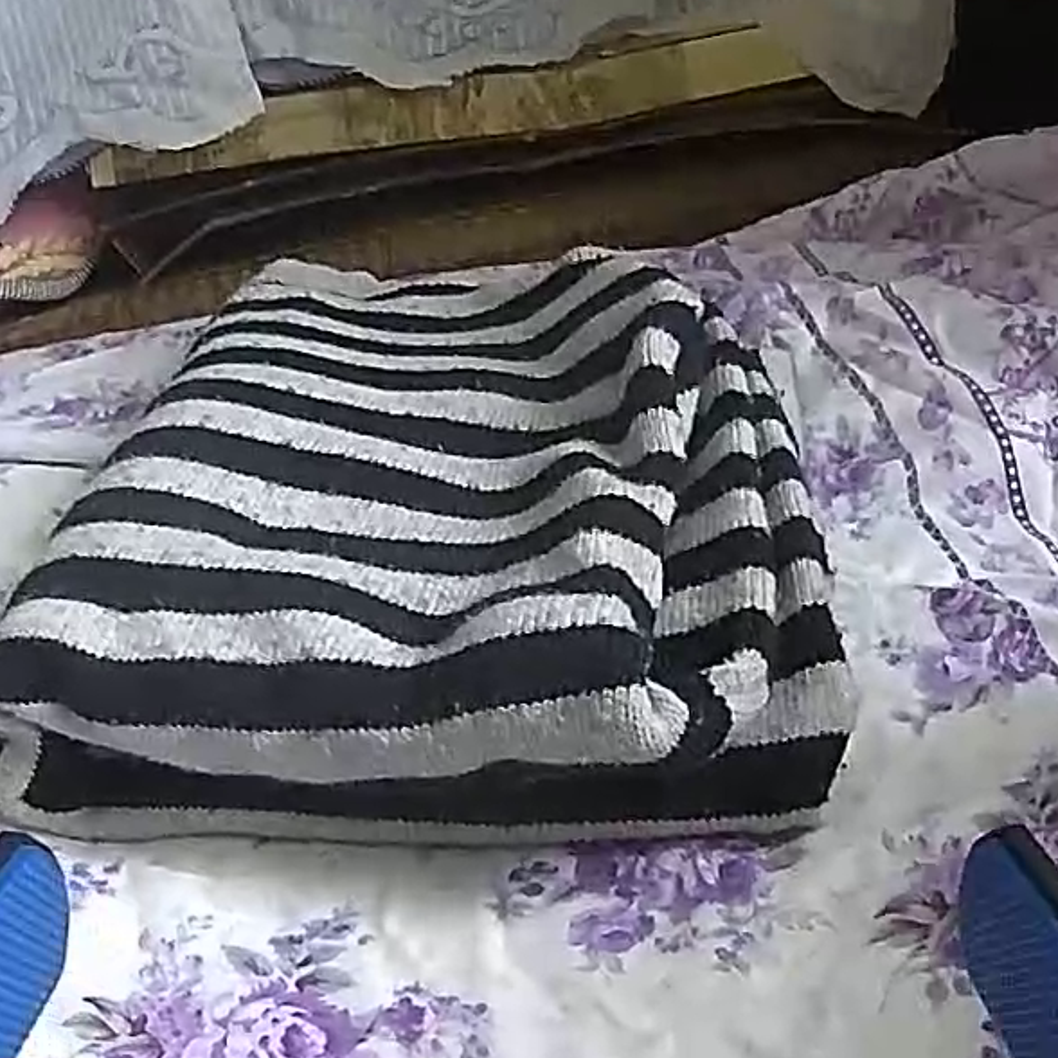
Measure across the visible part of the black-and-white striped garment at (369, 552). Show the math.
True span ≈ 18.7 cm
Endpoints: (39, 564), (819, 536)
Span in the image = √((819 - 39)² + (564 - 536)²) = 781 px
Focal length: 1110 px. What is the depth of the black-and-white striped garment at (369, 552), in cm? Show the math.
Depth = focal length · true span / span in the image = 1110 · 18.7 / 781 = 26.6 cm
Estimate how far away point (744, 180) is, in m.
0.621
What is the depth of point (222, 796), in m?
0.235
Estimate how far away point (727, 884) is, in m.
0.216
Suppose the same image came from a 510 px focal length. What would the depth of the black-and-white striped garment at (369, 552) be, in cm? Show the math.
Depth = focal length · true span / span in the image = 510 · 18.7 / 781 = 12.2 cm
